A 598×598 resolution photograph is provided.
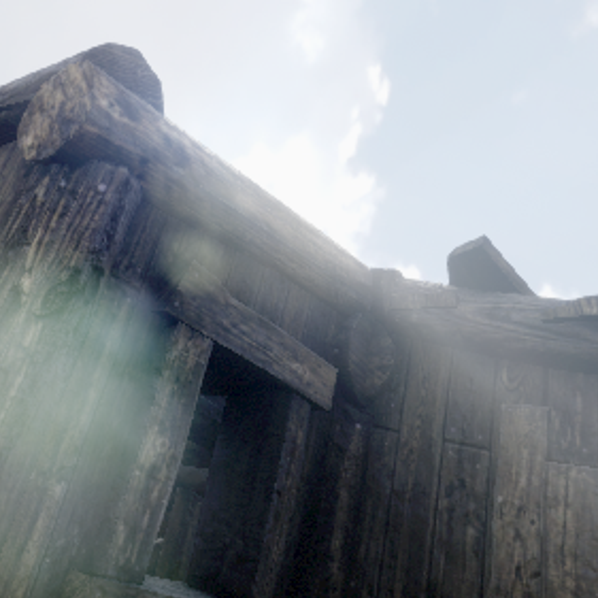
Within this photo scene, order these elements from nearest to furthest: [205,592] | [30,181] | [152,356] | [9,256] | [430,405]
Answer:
[9,256]
[30,181]
[152,356]
[205,592]
[430,405]

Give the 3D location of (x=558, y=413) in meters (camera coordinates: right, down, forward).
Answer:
(1.18, 0.54, 3.54)

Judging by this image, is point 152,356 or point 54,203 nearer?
point 54,203

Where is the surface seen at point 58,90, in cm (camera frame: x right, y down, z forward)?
(-90, -78, 240)

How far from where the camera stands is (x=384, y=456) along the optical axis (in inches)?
150

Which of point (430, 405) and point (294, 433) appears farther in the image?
point (430, 405)

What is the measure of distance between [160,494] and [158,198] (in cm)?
114

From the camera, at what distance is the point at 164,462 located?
250 cm

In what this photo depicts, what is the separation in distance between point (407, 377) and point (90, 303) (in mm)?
2234

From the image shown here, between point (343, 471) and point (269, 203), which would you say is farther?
point (343, 471)

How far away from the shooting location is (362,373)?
13.1 feet

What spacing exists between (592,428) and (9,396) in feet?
8.68

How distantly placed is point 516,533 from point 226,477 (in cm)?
130

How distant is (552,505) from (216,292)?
1769mm

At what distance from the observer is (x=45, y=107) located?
7.88 feet

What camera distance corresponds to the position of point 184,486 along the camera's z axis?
31.5 feet

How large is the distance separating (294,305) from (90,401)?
58.4 inches

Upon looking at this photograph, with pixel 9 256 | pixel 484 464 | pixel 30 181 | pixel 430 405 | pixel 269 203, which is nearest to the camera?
pixel 9 256

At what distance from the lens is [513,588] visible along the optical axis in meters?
3.18

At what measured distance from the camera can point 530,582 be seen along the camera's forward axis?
3.17 meters

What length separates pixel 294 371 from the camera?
10.9 feet

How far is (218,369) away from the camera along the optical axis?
3.29 m

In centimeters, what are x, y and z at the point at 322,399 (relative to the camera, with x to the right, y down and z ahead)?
(9, 50, 354)
